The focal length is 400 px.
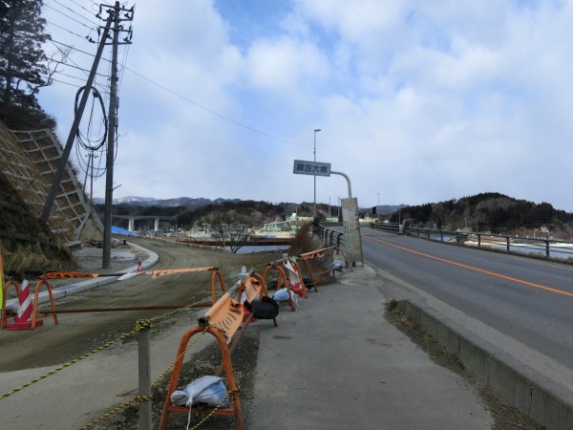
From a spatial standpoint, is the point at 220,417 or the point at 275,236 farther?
the point at 275,236

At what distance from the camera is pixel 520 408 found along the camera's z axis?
3.51 m

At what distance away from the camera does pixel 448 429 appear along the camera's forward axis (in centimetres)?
322

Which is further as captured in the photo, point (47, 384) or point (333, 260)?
point (333, 260)

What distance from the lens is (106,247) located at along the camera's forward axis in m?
17.6

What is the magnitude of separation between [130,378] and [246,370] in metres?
1.30

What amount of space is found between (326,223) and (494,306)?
4410cm

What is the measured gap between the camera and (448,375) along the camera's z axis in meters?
4.39

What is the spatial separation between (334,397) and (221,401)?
1.21m

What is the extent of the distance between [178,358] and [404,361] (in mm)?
2910

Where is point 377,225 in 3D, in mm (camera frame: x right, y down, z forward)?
(12436, 1498, 55062)

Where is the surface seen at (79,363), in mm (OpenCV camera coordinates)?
(-2656, 1908, 5188)

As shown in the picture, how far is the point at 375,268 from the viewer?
15211 millimetres

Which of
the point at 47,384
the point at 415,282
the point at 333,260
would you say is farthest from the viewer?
the point at 333,260

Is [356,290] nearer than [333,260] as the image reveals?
Yes

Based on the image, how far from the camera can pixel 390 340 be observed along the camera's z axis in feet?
18.8

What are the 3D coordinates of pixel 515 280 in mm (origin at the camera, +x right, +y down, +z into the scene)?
(6766, 1935, 11945)

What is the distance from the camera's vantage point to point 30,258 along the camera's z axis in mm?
12844

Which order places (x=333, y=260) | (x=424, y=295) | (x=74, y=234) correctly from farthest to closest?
(x=74, y=234) → (x=333, y=260) → (x=424, y=295)

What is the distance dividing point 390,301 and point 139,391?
628 cm

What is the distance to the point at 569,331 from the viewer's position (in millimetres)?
6363

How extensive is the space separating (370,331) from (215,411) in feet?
11.9

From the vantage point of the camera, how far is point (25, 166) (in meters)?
23.1
